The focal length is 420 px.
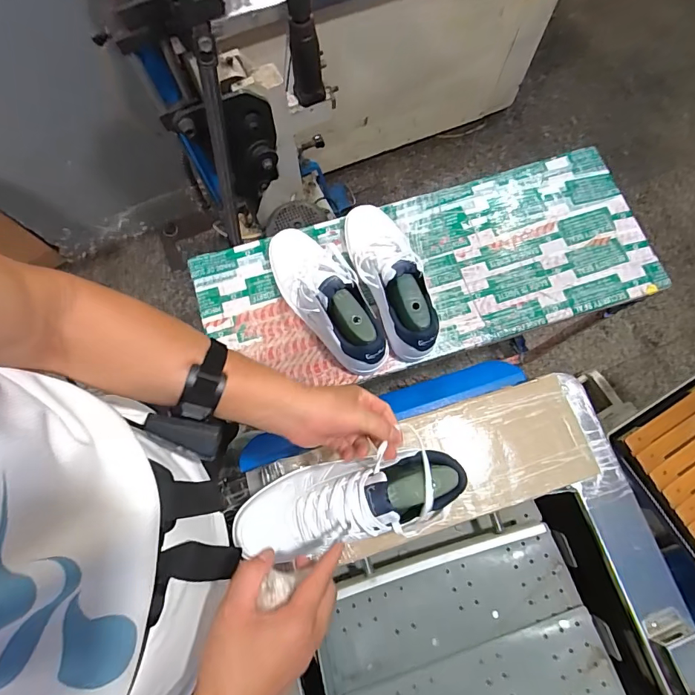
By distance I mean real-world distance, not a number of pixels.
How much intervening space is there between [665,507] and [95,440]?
882 mm

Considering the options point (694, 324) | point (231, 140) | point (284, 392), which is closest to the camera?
point (284, 392)

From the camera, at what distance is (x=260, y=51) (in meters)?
1.04

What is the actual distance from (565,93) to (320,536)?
1.96 meters

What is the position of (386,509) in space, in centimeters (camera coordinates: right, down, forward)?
(4.3, 17.7, 45.5)

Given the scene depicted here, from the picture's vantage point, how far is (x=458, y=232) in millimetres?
790

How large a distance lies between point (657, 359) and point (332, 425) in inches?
57.61

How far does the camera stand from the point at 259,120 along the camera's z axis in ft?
2.74

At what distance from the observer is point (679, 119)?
1.68m

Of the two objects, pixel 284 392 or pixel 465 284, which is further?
pixel 465 284

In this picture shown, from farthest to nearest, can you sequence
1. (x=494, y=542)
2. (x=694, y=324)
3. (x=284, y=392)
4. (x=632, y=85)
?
(x=632, y=85) → (x=694, y=324) → (x=494, y=542) → (x=284, y=392)

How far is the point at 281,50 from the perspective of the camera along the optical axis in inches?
41.12

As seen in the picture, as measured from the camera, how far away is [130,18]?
63.2 cm

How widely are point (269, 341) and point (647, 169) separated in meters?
1.69

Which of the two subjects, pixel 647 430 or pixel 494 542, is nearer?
pixel 494 542

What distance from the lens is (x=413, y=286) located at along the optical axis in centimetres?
63.6

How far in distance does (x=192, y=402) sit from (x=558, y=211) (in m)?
0.75

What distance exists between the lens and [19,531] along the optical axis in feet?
0.80

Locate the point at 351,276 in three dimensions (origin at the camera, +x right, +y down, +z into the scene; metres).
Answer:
(0.006, -0.111, 0.649)

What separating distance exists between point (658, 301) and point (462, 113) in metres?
0.97

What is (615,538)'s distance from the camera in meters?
0.59

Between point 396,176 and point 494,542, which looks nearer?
point 494,542

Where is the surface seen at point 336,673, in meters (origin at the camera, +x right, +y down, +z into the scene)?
(-0.016, 0.477, 0.609)
